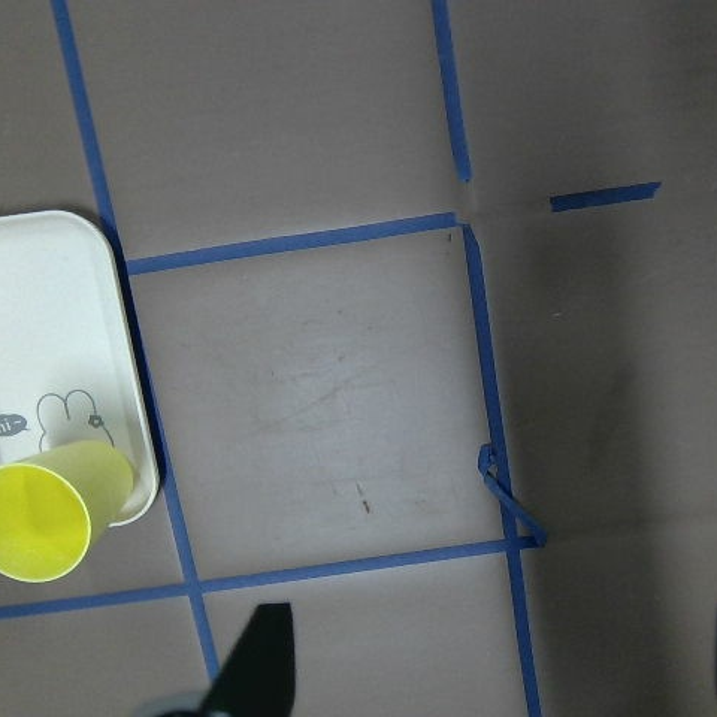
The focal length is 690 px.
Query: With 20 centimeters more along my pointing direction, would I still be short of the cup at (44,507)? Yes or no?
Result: Yes
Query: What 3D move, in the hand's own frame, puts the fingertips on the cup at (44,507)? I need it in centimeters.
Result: It's 29.4 centimeters left, 7.5 centimeters down and 30.6 centimeters forward.
